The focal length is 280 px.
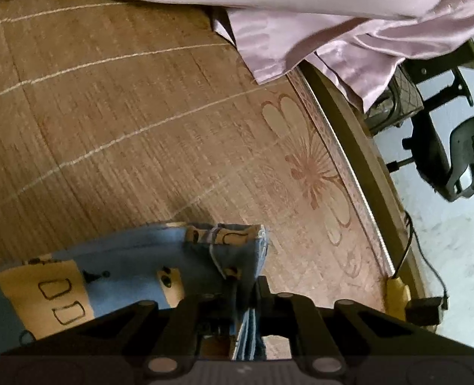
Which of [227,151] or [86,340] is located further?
[227,151]

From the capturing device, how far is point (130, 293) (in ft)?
0.445

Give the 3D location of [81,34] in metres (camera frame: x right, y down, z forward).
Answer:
(-0.117, -0.120, 0.161)

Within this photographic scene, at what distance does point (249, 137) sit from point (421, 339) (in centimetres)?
22.9

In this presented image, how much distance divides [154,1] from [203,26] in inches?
3.11

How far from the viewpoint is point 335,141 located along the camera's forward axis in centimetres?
41.6

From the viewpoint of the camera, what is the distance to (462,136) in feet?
2.516

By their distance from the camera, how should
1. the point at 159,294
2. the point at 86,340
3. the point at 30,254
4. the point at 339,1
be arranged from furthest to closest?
the point at 339,1 → the point at 159,294 → the point at 30,254 → the point at 86,340

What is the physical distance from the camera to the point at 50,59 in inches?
5.56

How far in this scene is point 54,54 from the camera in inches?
5.65

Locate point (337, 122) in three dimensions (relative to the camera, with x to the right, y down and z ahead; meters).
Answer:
(0.156, -0.113, 0.415)

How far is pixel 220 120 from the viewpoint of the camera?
0.242 meters

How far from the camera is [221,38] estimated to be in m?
0.281

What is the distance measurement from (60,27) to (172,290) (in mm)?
202

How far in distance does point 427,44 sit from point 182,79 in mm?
477

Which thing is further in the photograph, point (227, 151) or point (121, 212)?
point (227, 151)

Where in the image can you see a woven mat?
[110, 113]

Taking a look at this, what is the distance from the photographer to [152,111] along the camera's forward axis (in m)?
0.192
